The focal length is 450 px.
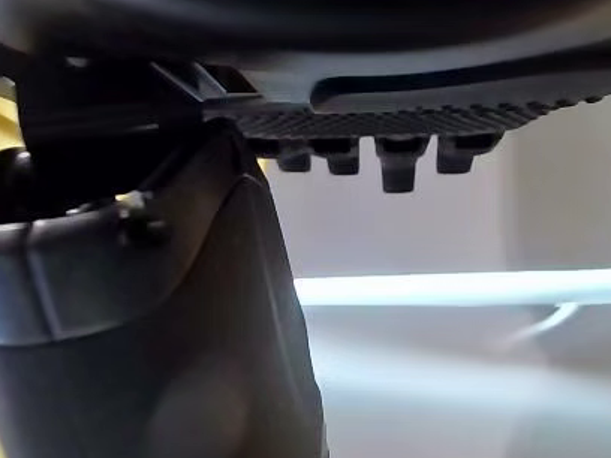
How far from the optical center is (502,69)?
0.212 ft

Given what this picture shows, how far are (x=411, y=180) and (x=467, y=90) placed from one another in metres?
0.057

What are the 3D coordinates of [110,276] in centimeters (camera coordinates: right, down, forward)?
(-2.2, 0.5, 5.2)

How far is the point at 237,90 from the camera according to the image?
69mm

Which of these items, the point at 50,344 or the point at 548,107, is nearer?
the point at 50,344

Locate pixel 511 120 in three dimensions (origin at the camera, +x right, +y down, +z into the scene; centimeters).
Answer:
(3.8, -2.0, 8.3)

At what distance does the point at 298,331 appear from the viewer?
0.288ft

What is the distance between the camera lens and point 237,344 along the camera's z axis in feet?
0.222

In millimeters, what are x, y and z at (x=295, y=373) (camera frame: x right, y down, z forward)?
(-2, 26, 83)

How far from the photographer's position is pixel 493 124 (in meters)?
0.084

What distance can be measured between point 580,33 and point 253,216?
54 millimetres

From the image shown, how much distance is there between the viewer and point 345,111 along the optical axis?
73 millimetres

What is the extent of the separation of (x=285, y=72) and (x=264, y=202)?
0.023 m

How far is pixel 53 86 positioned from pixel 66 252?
1.10 inches

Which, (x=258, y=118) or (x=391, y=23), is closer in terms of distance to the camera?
(x=391, y=23)

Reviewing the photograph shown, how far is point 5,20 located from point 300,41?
0.126 ft

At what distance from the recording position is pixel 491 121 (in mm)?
82

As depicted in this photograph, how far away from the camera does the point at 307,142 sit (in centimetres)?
10.1

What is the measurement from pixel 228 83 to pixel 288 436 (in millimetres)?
59

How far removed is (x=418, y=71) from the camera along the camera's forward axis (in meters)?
0.065
